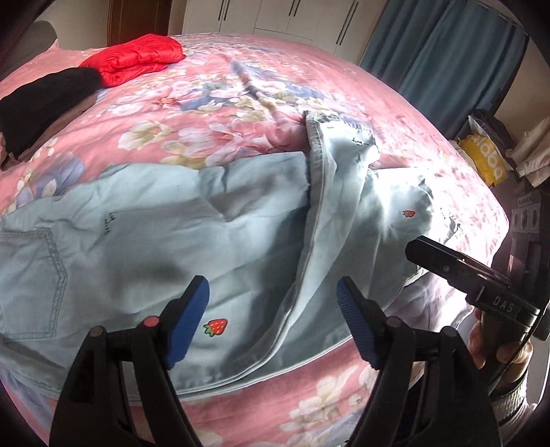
the pink flowered bed seen at <241, 89>–the pants seen at <213, 220> distance:
31 centimetres.
depth separation the pants seen at <213, 220> to point <228, 115>:
12 centimetres.
estimated depth of the pink flowered bed seen at <241, 89>:
34 centimetres.
point <125, 315> camera distance:
11 centimetres.
point <296, 271> depth estimate:
16 centimetres.
point <284, 214> → point <158, 84> length:
39 centimetres.
closer to viewer point <158, 84> vs point <326, 187>:
Point <326, 187>.
point <242, 202> camera range:
18 centimetres.
